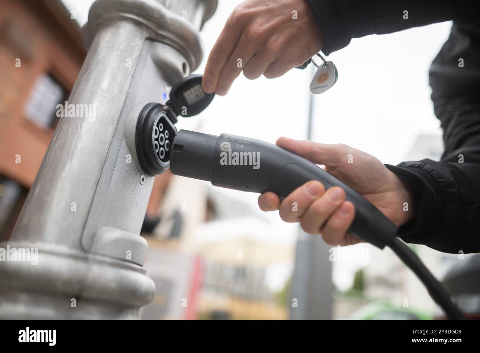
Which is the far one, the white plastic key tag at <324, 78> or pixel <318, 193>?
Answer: the white plastic key tag at <324, 78>
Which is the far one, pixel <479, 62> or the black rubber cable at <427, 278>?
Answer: pixel <479, 62>
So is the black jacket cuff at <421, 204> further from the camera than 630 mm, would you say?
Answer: no
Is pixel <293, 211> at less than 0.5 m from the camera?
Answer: yes
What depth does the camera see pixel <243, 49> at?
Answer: 0.365 m
